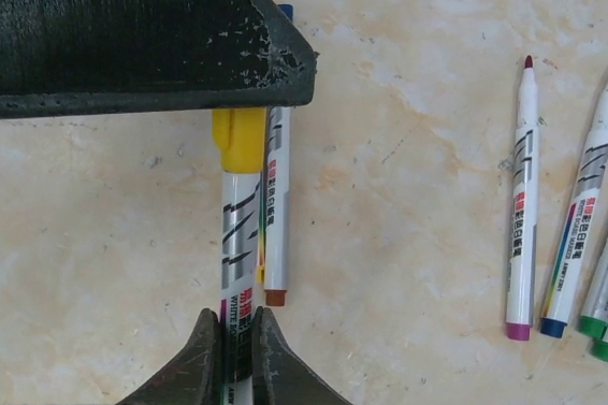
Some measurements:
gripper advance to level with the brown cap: 4.2 cm
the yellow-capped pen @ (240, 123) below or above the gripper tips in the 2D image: above
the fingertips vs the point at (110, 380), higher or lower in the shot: higher
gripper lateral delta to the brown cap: 1.3 cm right
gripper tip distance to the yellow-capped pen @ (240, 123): 6.0 cm
